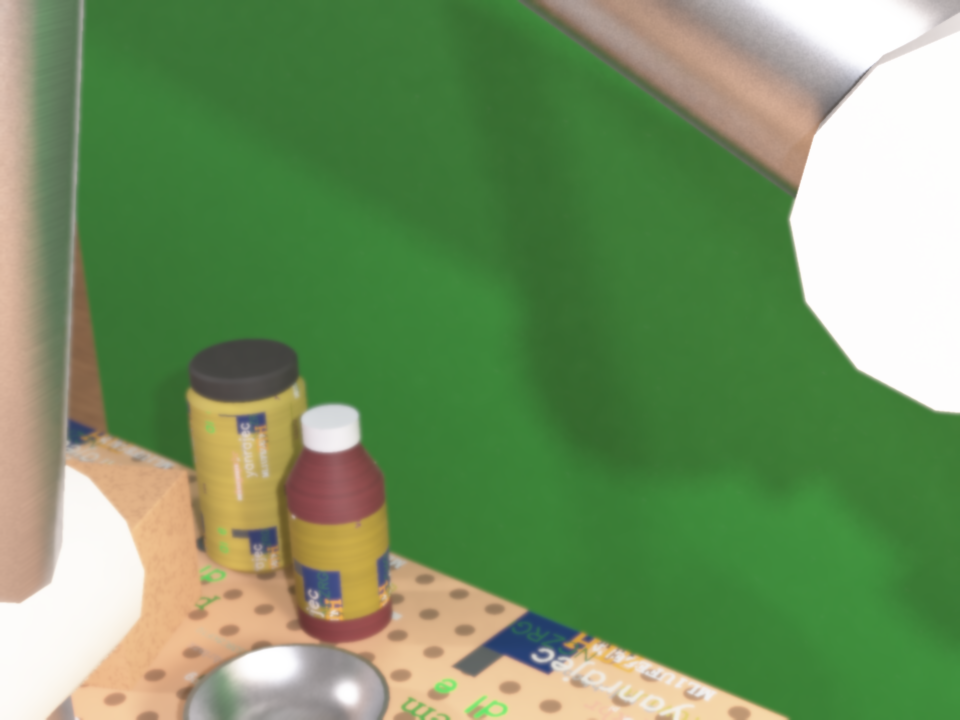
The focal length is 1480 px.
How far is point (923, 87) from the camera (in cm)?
34.6
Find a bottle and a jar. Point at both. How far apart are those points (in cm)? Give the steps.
Bottle: at (338, 531), depth ≈ 77.9 cm
Jar: at (246, 449), depth ≈ 83.6 cm
Difference in the image plane ≈ 7.0 cm
Depth difference = 83.6 - 77.9 = 5.7 cm
Total distance = √(difference in the image plane² + depth difference²) = √(7.0² + 5.7²) = 9.0 cm
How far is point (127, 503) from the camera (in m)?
0.789
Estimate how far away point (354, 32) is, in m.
0.970
